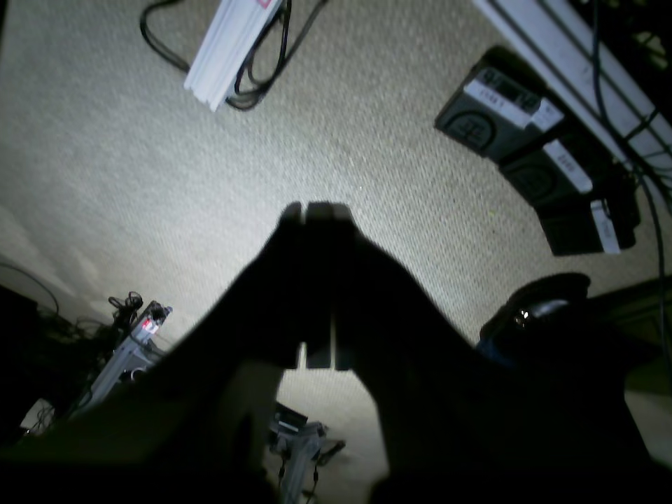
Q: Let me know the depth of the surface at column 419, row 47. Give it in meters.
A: Approx. 0.505 meters
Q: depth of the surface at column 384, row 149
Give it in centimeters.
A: Approx. 62.7 centimeters
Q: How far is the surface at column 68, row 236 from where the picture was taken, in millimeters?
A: Approx. 1146 millimeters
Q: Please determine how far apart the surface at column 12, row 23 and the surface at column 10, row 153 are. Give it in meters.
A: Approx. 0.396 meters
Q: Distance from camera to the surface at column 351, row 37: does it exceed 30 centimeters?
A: Yes
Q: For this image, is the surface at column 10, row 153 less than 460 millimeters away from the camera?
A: No
